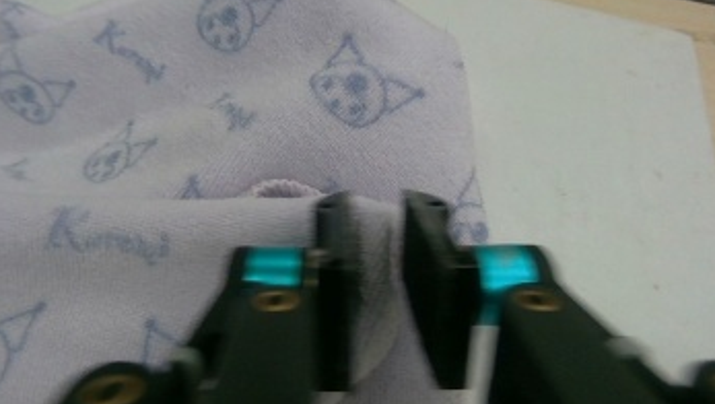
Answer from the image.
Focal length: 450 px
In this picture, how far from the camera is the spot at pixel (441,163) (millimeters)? Roughly 125 millimeters.
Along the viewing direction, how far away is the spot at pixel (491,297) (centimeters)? Looks like 7.4 centimeters.
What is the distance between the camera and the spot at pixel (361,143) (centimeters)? 12.4 centimeters, roughly.
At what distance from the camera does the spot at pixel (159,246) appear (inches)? Estimated at 3.7 inches.
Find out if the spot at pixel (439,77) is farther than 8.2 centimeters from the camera Yes
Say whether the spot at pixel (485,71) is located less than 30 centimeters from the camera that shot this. Yes
